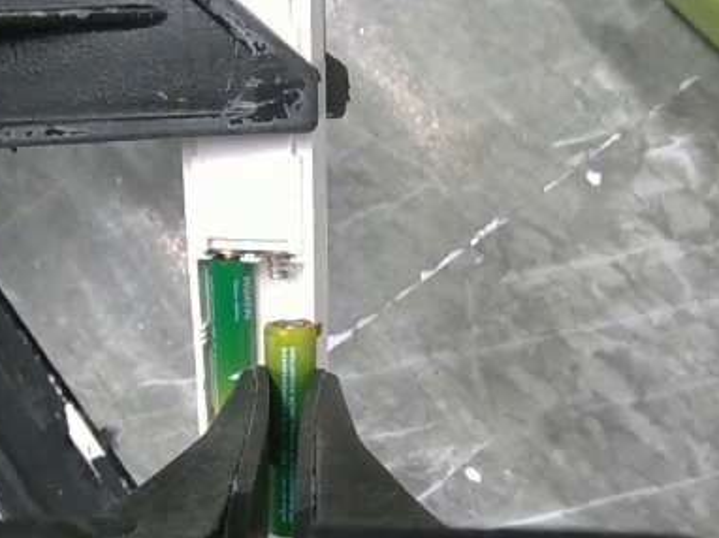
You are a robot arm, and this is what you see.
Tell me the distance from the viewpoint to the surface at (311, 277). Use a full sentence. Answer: The distance between the camera and the surface at (311, 277) comes out to 0.165 m.
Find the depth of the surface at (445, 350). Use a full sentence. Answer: The camera sees the surface at (445, 350) at a depth of 0.337 m.
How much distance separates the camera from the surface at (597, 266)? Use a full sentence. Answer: The distance between the camera and the surface at (597, 266) comes out to 0.332 m.
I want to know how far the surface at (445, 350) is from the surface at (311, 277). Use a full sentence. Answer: The Euclidean distance from the surface at (445, 350) to the surface at (311, 277) measures 0.182 m.
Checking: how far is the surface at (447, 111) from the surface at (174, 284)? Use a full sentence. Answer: distance from the surface at (447, 111) to the surface at (174, 284) is roughly 0.149 m
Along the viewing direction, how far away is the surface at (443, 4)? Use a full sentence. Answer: The distance from the camera to the surface at (443, 4) is 0.340 m.
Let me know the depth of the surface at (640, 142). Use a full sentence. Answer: The range from the camera to the surface at (640, 142) is 0.332 m.
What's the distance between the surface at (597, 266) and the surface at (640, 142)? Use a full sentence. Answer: Going straight from the surface at (597, 266) to the surface at (640, 142) covers 0.057 m.
